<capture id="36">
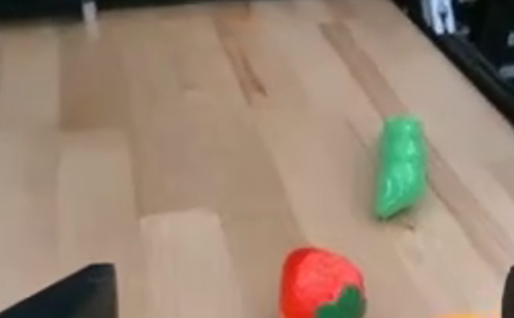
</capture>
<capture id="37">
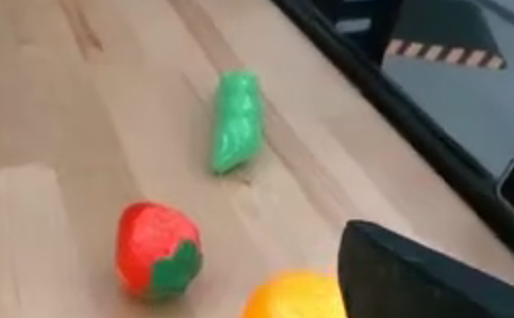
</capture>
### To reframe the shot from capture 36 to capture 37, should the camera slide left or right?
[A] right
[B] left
[A] right

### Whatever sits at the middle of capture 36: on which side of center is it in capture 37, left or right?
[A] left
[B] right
[A] left

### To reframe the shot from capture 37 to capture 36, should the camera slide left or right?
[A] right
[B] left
[B] left

